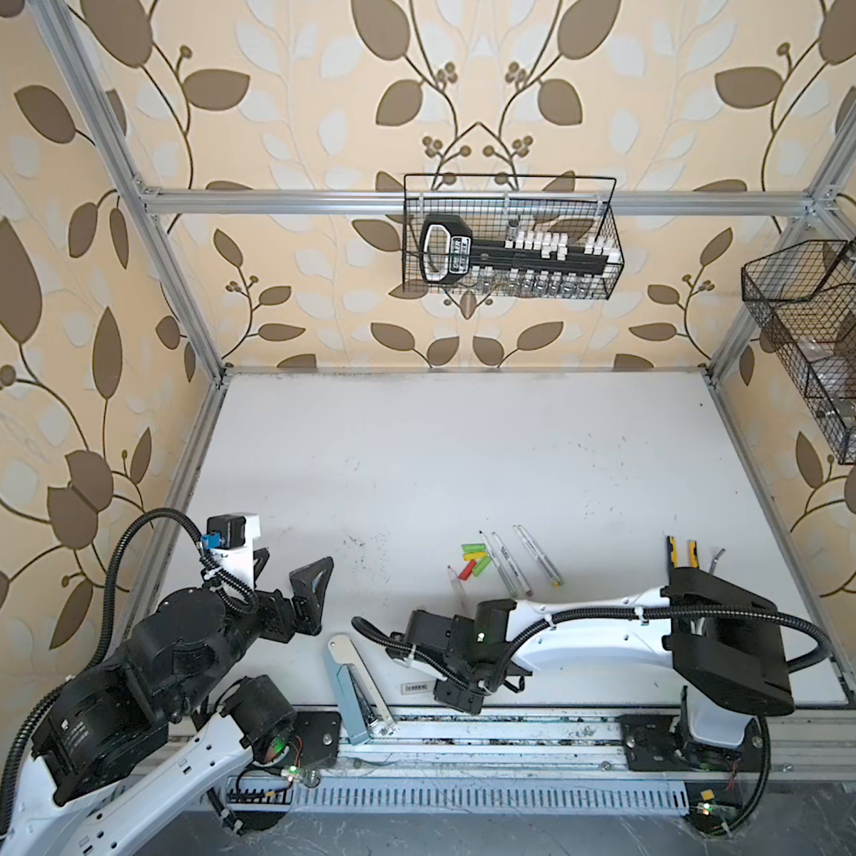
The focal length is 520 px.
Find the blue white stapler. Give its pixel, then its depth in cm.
(366, 715), 75.3 cm
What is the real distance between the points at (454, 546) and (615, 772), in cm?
40.4
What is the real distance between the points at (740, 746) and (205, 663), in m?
0.610
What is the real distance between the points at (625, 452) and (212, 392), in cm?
97.0
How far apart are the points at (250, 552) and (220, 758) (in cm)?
27.3
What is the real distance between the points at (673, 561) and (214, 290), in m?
1.059
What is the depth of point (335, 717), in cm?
76.7
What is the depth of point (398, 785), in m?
0.720
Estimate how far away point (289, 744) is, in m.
0.744
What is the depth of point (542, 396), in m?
1.214
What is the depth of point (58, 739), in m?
0.430
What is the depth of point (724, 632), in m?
0.477
